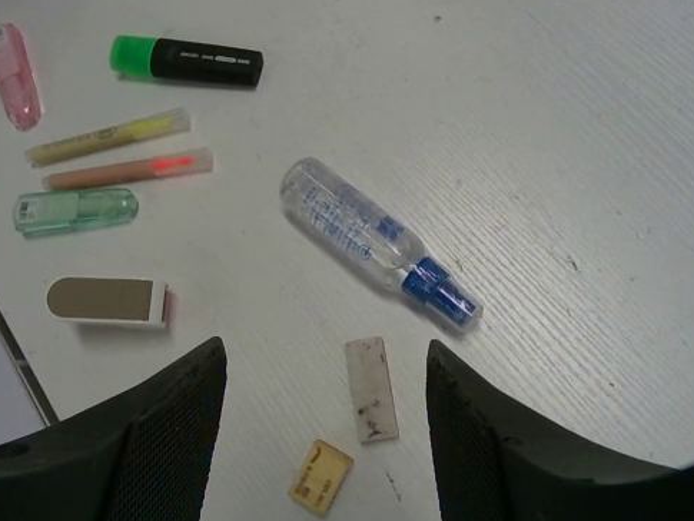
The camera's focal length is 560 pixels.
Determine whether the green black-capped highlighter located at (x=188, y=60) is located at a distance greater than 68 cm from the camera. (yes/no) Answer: no
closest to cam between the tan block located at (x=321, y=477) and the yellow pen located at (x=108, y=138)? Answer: Between the tan block located at (x=321, y=477) and the yellow pen located at (x=108, y=138), the one that comes first in depth is the tan block.
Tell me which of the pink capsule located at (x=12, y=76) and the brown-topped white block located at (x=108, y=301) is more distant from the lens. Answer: From the camera's viewpoint, the farther of the pink capsule located at (x=12, y=76) and the brown-topped white block located at (x=108, y=301) is the pink capsule.
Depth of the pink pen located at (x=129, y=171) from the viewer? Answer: Measured from the camera, the pink pen located at (x=129, y=171) is 36.8 cm away.
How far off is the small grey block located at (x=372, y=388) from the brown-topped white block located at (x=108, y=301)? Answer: The small grey block located at (x=372, y=388) lies at a distance from the brown-topped white block located at (x=108, y=301) of about 15.6 cm.
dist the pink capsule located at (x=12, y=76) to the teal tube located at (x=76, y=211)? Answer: Taking depth into account, the pink capsule located at (x=12, y=76) and the teal tube located at (x=76, y=211) are 12.7 cm apart.
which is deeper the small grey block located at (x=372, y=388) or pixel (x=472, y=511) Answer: Of the small grey block located at (x=372, y=388) and pixel (x=472, y=511), the one farther from the camera is the small grey block located at (x=372, y=388).
